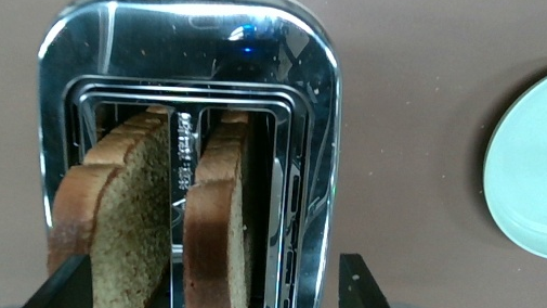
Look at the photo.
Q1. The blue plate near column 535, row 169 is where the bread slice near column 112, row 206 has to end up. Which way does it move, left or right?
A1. Right

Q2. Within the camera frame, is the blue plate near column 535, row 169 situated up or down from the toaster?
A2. Down

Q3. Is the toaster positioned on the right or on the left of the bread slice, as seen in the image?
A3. Right

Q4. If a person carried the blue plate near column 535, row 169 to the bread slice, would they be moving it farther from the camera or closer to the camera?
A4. Closer

